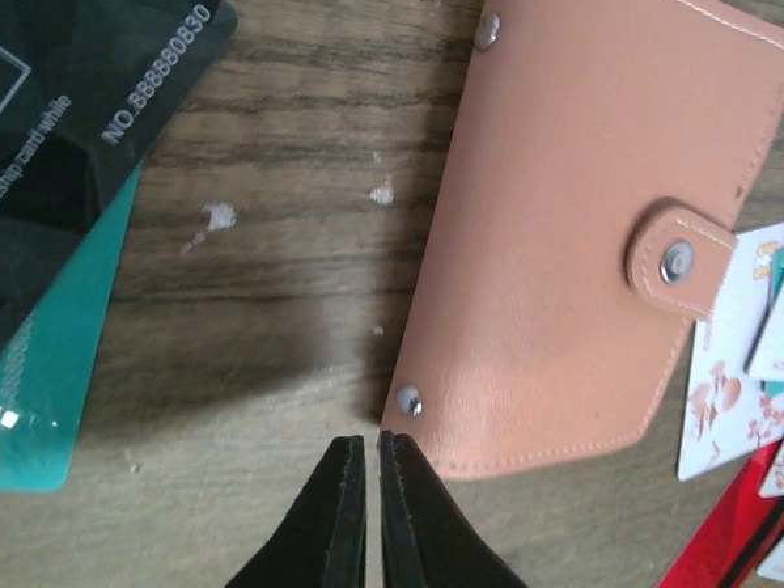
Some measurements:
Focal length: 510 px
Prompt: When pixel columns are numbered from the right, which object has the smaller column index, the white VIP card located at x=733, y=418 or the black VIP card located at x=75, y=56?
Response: the white VIP card

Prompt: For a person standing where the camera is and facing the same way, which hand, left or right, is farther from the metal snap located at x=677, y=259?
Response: left

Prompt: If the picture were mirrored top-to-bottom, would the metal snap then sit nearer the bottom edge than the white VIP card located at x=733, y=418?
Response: yes

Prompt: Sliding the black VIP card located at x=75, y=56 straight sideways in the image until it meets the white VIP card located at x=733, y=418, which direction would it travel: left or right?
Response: right

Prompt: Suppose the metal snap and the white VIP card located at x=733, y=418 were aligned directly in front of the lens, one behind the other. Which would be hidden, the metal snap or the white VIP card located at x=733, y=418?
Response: the white VIP card

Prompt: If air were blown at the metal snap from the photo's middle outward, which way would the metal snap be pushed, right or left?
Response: right

